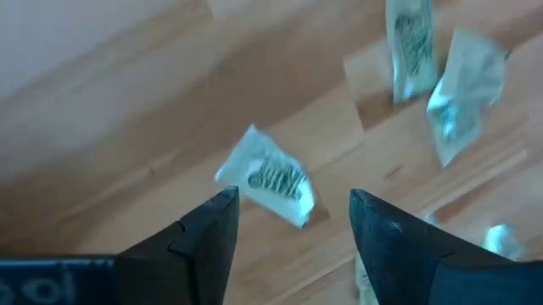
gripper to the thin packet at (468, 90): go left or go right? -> right
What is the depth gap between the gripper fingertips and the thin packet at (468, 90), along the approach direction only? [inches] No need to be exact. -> 3 inches
